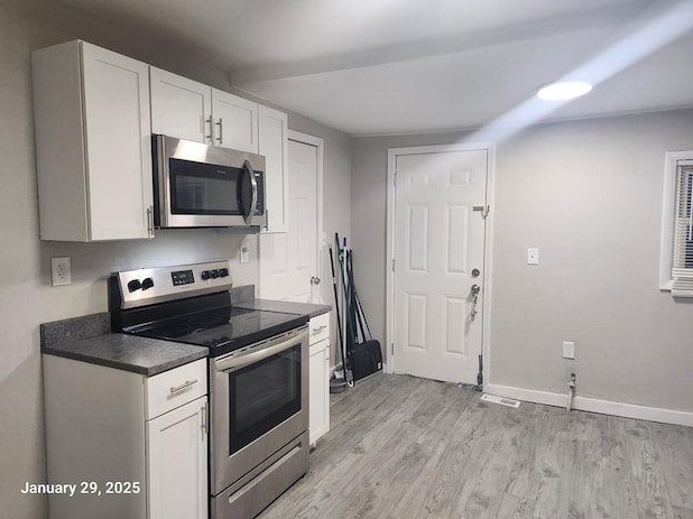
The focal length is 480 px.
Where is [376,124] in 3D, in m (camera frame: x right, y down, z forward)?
(0.24, -1.09, 3.90)

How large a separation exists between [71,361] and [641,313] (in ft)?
11.6

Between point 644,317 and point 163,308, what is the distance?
3.19 metres

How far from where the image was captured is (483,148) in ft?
12.7

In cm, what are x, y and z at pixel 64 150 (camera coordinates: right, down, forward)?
(-108, -42, 185)

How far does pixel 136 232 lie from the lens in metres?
2.02

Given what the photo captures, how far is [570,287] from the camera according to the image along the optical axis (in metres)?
3.63

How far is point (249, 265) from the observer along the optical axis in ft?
10.2

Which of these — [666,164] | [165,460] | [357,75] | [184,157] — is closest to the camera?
[165,460]

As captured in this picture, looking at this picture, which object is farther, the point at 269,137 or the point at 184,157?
the point at 269,137

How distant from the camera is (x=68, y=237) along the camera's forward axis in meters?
1.87

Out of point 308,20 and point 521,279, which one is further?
point 521,279

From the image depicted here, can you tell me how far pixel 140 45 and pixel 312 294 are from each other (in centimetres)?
216

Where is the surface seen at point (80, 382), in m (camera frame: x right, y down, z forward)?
(-1.03, 0.48, 1.87)

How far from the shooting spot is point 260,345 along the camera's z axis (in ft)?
7.27

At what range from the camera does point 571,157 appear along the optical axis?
140 inches

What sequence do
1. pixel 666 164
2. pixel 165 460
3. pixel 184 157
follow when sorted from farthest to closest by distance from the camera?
pixel 666 164 > pixel 184 157 > pixel 165 460

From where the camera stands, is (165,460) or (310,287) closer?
(165,460)

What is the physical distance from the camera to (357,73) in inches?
100

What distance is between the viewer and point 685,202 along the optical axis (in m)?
3.27

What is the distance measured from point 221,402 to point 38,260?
931 mm

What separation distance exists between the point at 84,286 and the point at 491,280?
294 cm

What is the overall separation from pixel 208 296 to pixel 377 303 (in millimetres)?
2058
